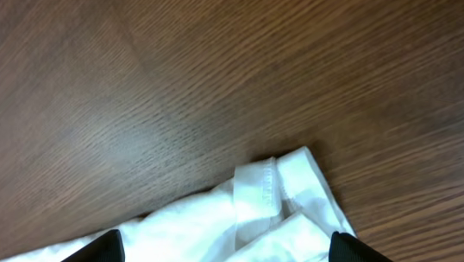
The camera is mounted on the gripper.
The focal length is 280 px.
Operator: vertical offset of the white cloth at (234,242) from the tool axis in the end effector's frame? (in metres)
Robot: down by 0.074 m
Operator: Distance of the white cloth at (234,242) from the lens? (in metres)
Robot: roughly 0.196 m
